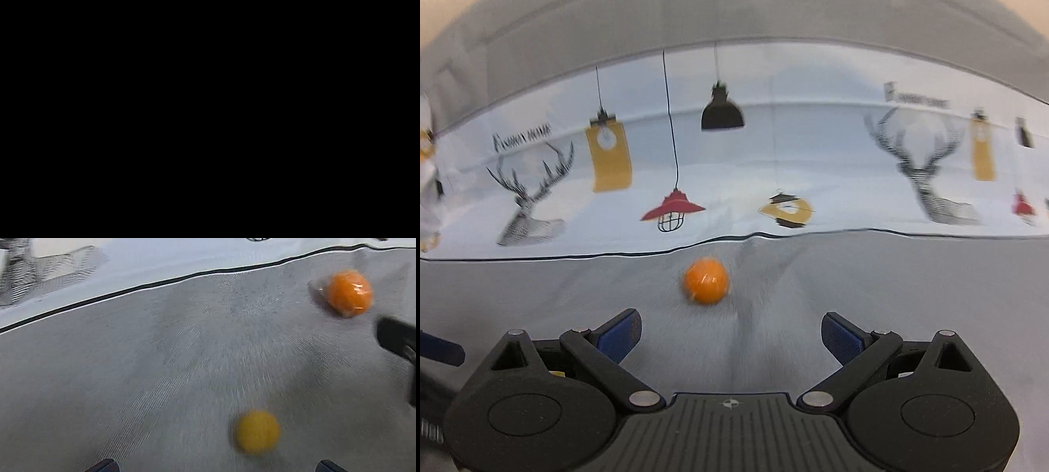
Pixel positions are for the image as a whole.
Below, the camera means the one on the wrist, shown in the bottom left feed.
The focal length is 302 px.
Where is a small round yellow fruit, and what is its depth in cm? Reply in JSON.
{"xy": [256, 432], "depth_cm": 18.5}
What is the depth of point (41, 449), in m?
0.18
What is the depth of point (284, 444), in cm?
18.6
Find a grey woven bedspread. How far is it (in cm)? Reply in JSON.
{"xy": [66, 402], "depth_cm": 19.2}
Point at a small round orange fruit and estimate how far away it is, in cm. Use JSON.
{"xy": [348, 293], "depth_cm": 21.2}
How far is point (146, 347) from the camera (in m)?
0.21
